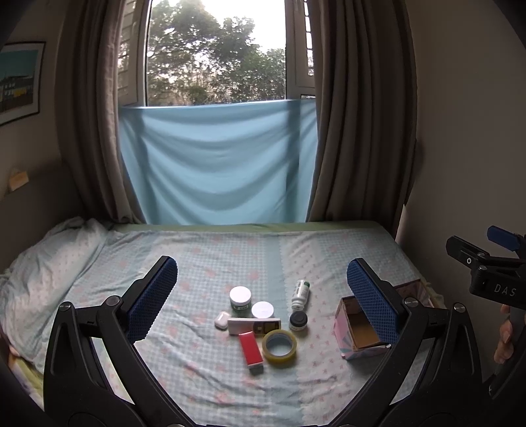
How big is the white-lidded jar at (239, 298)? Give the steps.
Real size ≈ 6.6 cm
Edge pixels: (229, 298), (251, 298)
Size in pixels = 251 - 229 = 22 px
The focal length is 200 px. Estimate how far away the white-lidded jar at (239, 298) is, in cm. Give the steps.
Depth = focal length · real size / size in pixels = 200 · 6.6 / 22 = 60.0 cm
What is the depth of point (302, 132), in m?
1.07
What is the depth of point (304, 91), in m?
0.98
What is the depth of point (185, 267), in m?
0.75
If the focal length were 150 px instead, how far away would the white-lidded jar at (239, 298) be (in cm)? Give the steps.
Depth = focal length · real size / size in pixels = 150 · 6.6 / 22 = 45.0 cm
